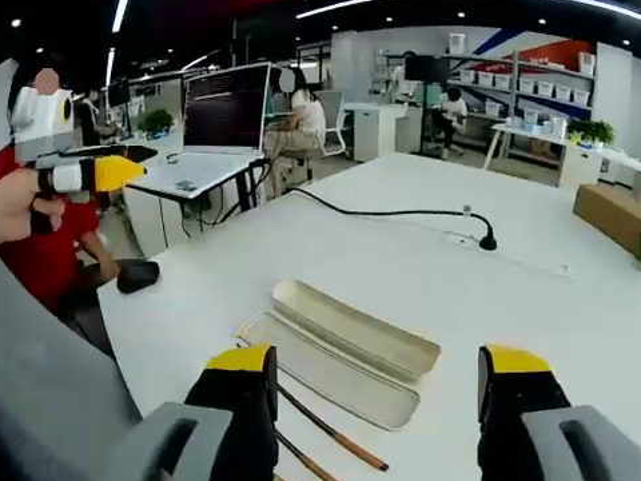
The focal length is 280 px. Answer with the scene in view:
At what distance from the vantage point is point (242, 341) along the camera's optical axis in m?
0.35

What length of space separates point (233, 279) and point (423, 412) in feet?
1.17

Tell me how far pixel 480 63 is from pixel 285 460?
258.30 inches

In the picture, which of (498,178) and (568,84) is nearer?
(498,178)

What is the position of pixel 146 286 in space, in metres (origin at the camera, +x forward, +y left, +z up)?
(0.456, 0.332, -0.089)

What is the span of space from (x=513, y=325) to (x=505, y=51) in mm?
6312

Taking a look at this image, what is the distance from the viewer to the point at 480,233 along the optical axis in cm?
53.7

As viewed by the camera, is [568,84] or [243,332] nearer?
[243,332]

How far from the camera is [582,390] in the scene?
19.0 centimetres

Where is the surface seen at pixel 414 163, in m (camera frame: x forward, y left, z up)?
(1.020, -0.359, 0.298)

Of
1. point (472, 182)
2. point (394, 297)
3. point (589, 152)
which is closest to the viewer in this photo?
point (394, 297)

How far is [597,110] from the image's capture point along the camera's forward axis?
2.72 metres

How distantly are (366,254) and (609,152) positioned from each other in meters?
3.35

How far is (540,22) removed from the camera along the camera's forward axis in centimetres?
296.4

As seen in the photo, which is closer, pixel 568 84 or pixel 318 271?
pixel 318 271

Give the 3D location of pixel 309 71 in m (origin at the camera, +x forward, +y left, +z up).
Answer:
(5.793, 0.410, 3.920)

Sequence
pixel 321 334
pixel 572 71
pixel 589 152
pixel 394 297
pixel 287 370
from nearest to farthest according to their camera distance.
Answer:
pixel 287 370, pixel 321 334, pixel 394 297, pixel 589 152, pixel 572 71

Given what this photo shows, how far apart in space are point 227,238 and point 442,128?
4514 mm

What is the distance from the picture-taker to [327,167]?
3626 millimetres

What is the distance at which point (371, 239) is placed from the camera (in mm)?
551

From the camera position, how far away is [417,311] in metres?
0.37

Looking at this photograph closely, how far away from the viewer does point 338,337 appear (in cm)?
33.4

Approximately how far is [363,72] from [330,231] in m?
6.54
